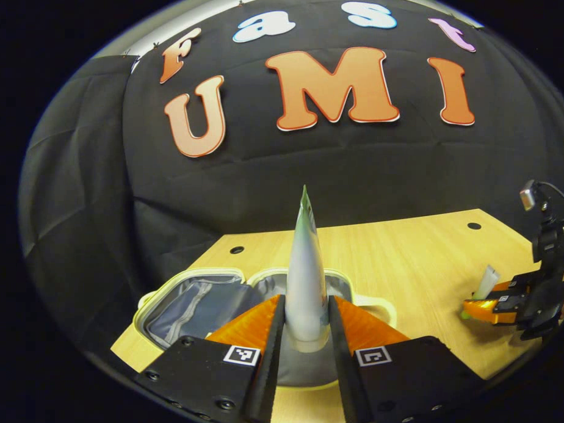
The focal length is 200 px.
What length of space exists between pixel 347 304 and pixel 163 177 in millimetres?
886

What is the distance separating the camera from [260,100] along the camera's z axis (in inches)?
20.88

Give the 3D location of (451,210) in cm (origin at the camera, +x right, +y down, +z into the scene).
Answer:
(65.2, -0.4, 54.5)

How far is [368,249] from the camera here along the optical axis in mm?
539

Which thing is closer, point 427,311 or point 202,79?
point 427,311

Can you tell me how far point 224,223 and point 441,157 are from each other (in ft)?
2.939

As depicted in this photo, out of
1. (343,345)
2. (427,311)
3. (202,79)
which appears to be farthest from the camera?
(202,79)

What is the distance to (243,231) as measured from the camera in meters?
0.838

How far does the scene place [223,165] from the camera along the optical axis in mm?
677

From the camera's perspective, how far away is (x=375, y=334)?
0.074 m

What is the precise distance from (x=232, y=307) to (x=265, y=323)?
11.45 inches

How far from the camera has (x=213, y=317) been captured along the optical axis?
339 mm

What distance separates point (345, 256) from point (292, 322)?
471 millimetres

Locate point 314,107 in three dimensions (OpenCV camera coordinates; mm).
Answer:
(89, -359, 511)

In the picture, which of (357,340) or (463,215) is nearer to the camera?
(357,340)

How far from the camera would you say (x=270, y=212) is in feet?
2.450

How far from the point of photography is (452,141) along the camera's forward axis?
43.0 cm

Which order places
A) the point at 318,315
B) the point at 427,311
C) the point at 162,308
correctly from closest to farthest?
the point at 318,315 < the point at 427,311 < the point at 162,308

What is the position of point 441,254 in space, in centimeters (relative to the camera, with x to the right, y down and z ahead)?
(43.8, 13.8, 39.9)

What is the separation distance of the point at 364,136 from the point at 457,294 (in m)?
0.560

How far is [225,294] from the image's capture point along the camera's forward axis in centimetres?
41.5

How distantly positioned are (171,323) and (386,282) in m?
0.516

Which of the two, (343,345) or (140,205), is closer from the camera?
(343,345)
